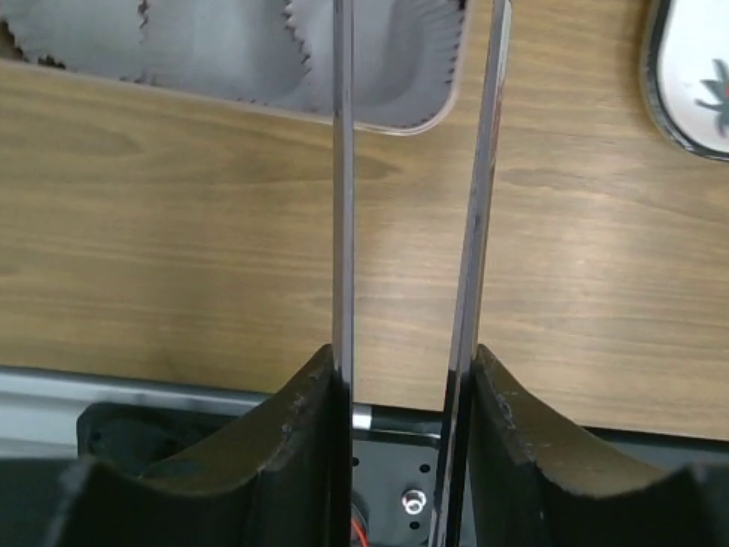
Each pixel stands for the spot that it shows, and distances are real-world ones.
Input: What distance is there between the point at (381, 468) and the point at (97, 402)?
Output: 16.1 centimeters
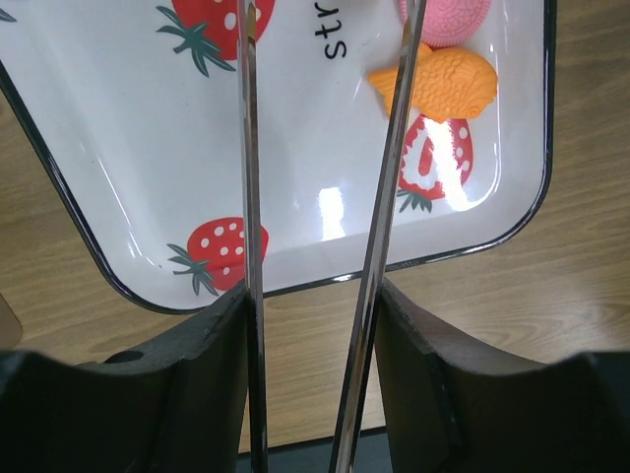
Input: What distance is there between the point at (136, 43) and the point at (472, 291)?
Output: 25.0 centimeters
